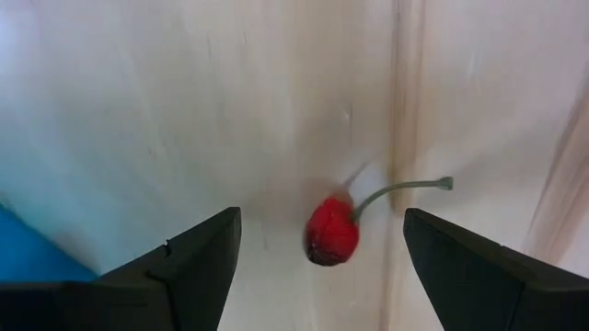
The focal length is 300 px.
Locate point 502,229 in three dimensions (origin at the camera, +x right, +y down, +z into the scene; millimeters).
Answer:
(84, 25, 122)

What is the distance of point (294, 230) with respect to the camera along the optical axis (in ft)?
0.399

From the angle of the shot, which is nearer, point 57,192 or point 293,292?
point 57,192

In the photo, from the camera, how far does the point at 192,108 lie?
0.319ft

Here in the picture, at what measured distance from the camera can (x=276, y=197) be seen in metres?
0.114

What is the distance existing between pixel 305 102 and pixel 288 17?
25 mm

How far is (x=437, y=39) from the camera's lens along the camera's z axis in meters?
0.087

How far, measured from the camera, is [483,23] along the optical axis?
0.085 m

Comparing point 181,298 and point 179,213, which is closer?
point 181,298

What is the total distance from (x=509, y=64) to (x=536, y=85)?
1.2 centimetres

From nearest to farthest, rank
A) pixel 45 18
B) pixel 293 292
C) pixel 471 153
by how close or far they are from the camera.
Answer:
pixel 45 18 < pixel 471 153 < pixel 293 292

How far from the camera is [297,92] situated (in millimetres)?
95

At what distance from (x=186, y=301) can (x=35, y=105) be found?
0.280 ft

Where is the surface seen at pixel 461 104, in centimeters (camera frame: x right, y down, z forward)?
(5.4, -2.1, 9.7)

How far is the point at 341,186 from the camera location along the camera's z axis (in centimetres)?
11.2

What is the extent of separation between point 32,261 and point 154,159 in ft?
0.208

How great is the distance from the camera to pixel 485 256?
0.068 meters

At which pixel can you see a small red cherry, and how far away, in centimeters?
[332,229], 10.3 centimeters
